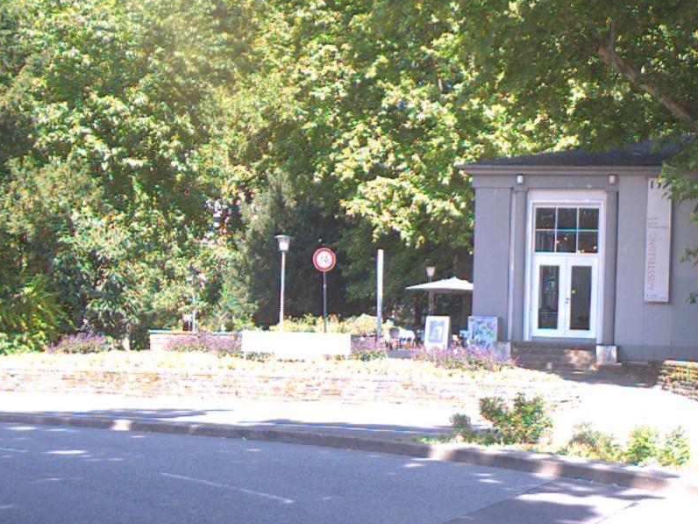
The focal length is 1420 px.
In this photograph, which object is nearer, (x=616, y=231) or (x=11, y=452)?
(x=11, y=452)

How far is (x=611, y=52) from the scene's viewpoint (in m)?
35.8

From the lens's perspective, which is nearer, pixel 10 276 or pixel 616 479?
pixel 616 479

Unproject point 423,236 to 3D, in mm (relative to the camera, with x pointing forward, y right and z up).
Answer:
(70839, 3689, 1215)

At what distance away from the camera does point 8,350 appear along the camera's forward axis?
34.0m

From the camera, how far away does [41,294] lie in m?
35.0

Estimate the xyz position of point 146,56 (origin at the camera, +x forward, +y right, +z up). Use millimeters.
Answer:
(38609, -5346, 5194)

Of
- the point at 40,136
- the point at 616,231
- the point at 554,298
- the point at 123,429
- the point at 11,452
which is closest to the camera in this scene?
the point at 11,452

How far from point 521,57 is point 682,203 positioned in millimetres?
5609

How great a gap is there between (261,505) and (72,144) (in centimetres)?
2648

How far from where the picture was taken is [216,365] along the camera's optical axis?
28.6 metres

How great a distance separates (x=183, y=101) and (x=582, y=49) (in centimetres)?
1089

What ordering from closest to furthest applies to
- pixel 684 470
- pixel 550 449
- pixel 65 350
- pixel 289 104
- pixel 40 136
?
pixel 684 470, pixel 550 449, pixel 65 350, pixel 40 136, pixel 289 104

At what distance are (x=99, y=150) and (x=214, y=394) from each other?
39.7ft

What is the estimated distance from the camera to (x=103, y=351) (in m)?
32.2

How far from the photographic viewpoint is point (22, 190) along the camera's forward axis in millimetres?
33382

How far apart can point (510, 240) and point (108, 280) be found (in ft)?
35.1

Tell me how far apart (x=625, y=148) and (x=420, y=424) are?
68.4ft

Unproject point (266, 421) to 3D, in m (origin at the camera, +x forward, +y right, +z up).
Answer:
(21.91, -1.28, -2.35)

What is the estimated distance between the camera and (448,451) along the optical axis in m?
17.0

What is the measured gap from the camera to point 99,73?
38.7 metres

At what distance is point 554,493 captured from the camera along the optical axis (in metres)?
13.5

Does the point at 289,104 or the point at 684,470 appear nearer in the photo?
the point at 684,470
